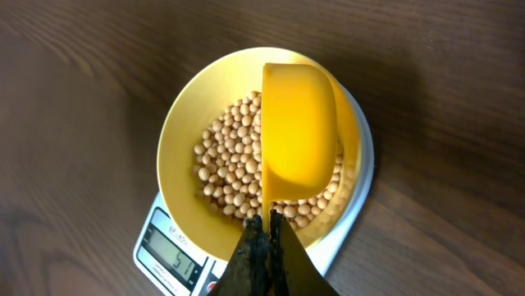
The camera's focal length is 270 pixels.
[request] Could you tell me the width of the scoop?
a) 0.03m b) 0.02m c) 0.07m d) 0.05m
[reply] a) 0.03m
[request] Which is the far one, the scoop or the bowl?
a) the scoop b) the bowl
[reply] b) the bowl
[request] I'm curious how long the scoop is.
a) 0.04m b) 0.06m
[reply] b) 0.06m
